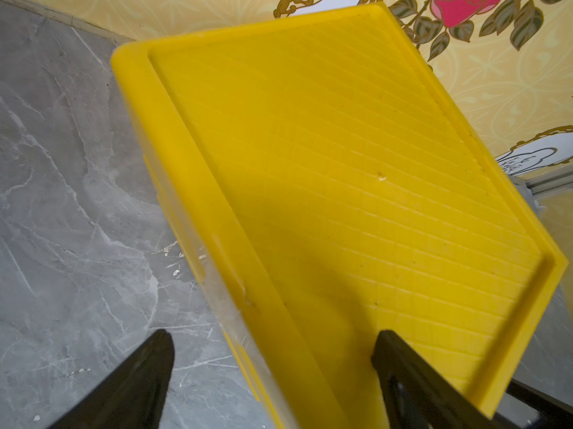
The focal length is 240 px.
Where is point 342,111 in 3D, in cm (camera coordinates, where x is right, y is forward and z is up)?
(3.2, 13.9, 5.6)

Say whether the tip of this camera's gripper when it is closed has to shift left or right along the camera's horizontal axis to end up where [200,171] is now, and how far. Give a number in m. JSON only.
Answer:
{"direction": "left", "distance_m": 0.027}

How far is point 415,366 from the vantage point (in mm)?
75

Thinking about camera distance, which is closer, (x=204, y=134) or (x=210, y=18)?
(x=204, y=134)

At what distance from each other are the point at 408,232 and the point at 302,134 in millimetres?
73

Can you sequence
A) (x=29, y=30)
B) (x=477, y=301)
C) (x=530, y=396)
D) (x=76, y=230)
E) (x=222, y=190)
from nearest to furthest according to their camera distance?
(x=222, y=190)
(x=477, y=301)
(x=530, y=396)
(x=76, y=230)
(x=29, y=30)

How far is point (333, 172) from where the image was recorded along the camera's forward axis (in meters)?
0.12

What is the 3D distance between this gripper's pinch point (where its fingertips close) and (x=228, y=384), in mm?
224

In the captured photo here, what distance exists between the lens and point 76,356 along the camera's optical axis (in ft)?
0.74

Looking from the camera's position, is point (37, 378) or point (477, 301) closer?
point (477, 301)

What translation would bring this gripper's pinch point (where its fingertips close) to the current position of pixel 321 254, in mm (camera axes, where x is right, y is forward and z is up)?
(22, 11, 32)

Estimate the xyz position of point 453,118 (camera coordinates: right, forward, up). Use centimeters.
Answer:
(11.3, 17.1, 6.2)

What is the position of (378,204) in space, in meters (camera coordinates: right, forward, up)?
(0.047, 0.128, 0.005)

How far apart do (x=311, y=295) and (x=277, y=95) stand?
0.09m

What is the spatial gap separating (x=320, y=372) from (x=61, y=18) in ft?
1.68

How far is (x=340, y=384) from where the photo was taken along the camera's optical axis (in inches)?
3.68

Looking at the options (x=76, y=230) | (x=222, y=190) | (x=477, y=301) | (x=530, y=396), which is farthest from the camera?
(x=76, y=230)

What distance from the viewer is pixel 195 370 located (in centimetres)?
26.0

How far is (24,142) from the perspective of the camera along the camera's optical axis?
253 millimetres

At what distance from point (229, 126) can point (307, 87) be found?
0.06m

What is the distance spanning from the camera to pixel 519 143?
1.777 ft

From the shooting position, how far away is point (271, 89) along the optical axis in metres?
0.12

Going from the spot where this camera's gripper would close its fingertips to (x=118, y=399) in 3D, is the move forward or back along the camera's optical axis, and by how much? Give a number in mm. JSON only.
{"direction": "back", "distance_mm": 31}

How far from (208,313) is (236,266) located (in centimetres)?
22.9

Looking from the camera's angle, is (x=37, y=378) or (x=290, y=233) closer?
(x=290, y=233)

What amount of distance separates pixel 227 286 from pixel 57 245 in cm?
27.5

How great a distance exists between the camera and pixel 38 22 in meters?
0.29
